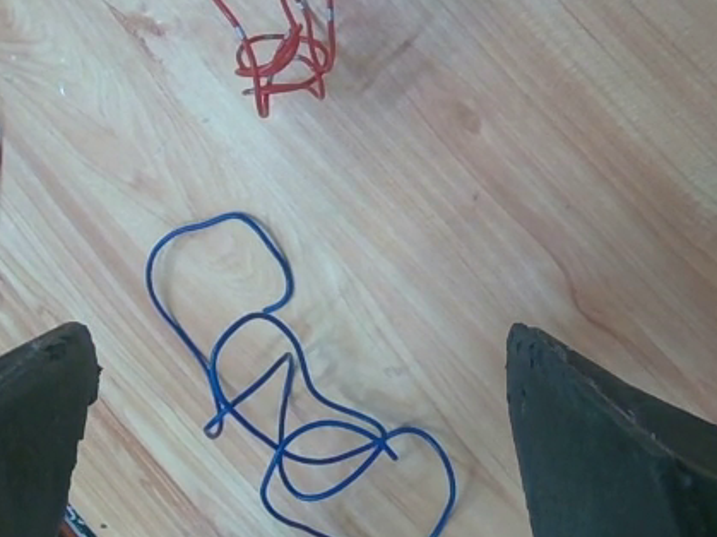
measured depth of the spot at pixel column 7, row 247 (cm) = 29.5
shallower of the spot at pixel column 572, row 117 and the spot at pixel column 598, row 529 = spot at pixel column 598, row 529
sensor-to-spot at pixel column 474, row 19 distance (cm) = 18.8
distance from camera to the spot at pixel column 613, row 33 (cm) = 17.6
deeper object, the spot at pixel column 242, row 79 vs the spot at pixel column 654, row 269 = spot at pixel column 242, row 79
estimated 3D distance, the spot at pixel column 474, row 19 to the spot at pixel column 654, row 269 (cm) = 7.8
